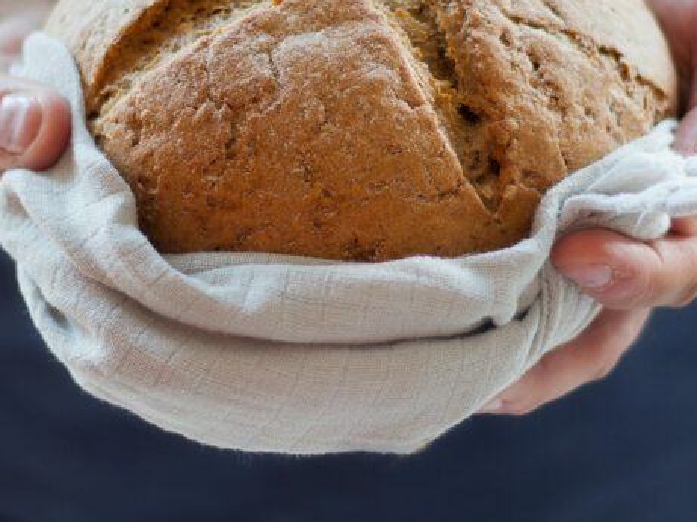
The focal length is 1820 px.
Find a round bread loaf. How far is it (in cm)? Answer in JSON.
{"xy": [360, 64], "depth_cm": 60.3}
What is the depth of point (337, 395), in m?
0.591
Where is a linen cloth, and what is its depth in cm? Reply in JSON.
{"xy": [303, 312], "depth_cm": 58.2}
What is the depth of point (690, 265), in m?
0.635
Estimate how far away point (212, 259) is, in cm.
59.6
